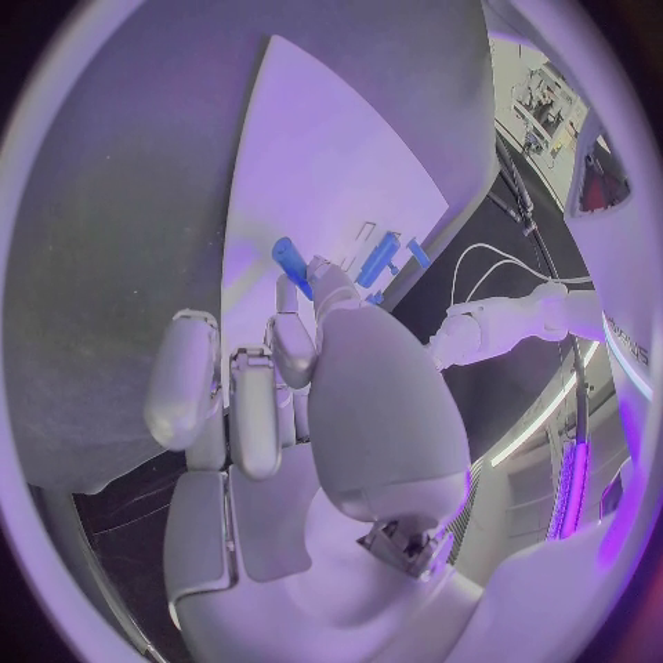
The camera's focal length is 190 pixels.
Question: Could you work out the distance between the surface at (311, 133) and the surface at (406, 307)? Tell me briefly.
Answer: Straight line: 82 centimeters.

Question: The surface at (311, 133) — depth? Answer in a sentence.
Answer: That's 8 centimeters.

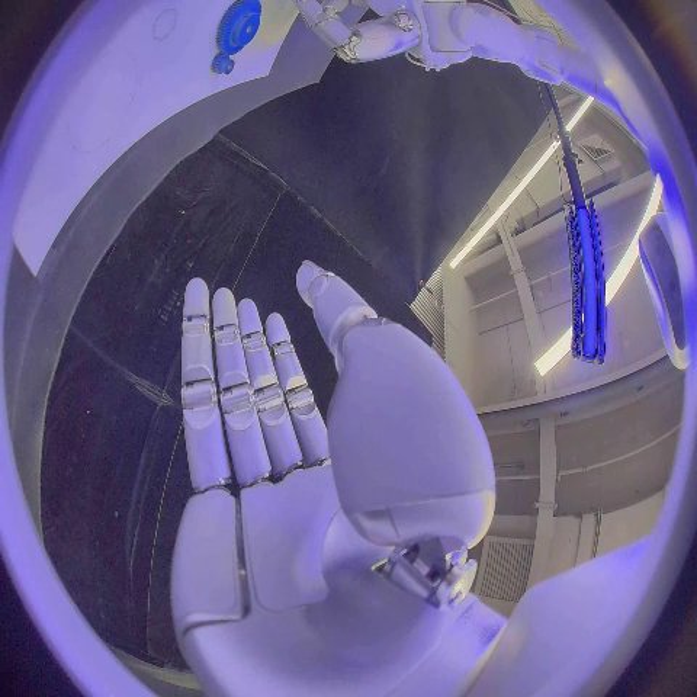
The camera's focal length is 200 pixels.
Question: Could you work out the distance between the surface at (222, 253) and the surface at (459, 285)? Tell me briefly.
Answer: Straight line: 284 centimeters.

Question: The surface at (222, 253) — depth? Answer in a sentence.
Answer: That's 58 centimeters.

